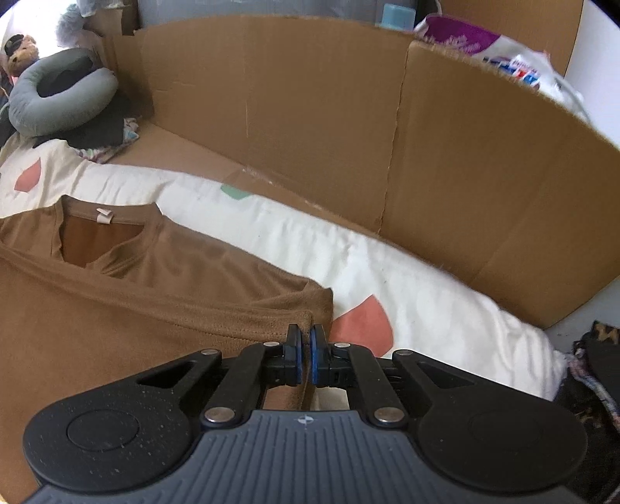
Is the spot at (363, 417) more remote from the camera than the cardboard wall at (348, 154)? no
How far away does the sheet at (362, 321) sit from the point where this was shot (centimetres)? around 24.1 centimetres
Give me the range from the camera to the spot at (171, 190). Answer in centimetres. around 33.1 centimetres
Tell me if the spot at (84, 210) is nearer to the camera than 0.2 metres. no
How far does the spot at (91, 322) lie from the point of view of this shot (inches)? around 8.7 inches
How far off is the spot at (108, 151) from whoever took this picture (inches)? around 16.3 inches
